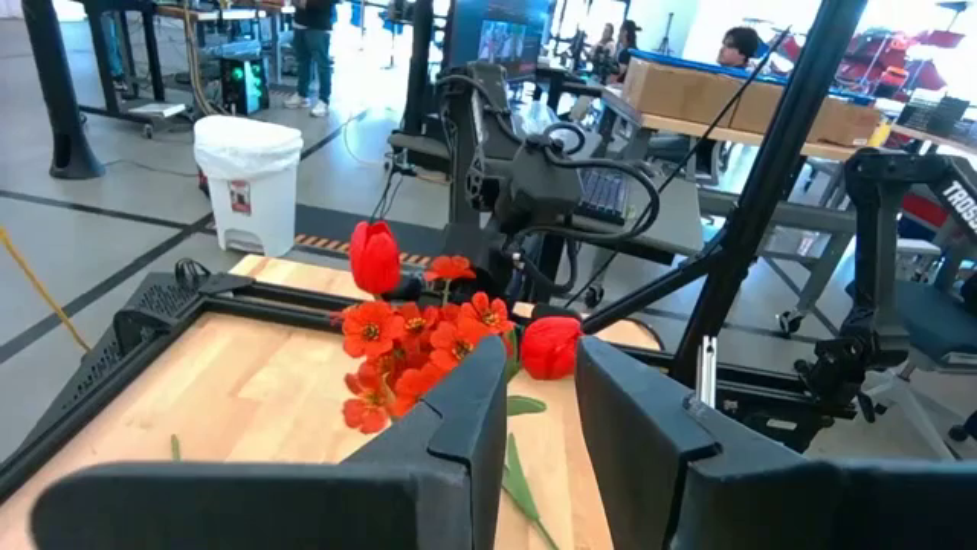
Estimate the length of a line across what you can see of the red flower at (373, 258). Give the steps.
True size ≈ 3.0 cm
Endpoints: (350, 258), (399, 258)
Apparent size = 399 - 350 = 49 px
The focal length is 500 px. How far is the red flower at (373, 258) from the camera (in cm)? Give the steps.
Depth = focal length * true size / apparent size = 500 * 3.0 / 49 = 30.6 cm
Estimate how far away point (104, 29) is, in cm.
339.8
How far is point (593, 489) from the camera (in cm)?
57.7
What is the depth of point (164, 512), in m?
0.04
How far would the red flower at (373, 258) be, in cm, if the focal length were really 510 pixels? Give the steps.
Depth = focal length * true size / apparent size = 510 * 3.0 / 49 = 31.2 cm
